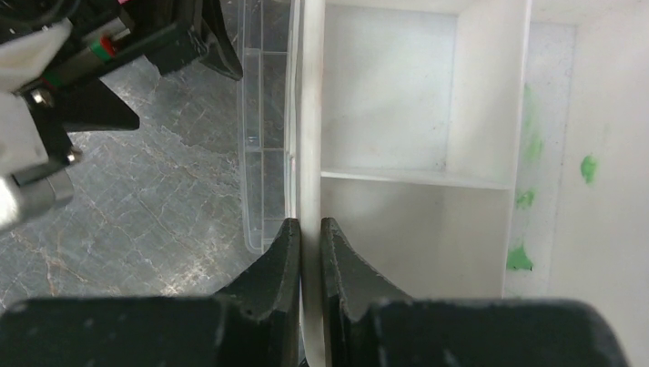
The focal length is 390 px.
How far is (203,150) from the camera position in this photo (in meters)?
0.34

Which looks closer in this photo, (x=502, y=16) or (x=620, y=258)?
(x=502, y=16)

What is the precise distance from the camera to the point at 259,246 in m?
0.36

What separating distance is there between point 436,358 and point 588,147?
0.821 feet

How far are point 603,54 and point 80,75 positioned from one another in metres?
0.27

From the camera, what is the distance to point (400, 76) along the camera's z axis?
219 mm

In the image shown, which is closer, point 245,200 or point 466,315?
point 466,315

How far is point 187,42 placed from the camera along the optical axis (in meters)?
0.15

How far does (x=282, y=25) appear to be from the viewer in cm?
33.8

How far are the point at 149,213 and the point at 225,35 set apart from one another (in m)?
0.18

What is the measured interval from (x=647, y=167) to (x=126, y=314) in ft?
0.83

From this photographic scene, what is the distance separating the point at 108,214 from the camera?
0.34 meters

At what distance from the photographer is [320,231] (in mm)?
127

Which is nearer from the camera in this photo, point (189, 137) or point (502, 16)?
point (502, 16)

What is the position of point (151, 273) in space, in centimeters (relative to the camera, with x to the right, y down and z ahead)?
(-15.5, 8.1, 34.8)

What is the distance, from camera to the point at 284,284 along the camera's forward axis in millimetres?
84

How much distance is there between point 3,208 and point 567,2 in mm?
262

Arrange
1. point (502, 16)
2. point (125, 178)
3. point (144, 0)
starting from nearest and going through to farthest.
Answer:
point (144, 0)
point (502, 16)
point (125, 178)

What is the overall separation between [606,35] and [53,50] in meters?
0.27

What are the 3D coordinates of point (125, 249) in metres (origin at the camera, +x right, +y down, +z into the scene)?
(-0.176, 0.058, 0.343)

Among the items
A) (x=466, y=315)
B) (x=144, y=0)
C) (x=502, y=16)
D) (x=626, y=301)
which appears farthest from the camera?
(x=626, y=301)

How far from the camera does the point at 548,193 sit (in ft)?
0.81

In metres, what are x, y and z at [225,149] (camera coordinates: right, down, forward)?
(-0.087, -0.030, 0.344)
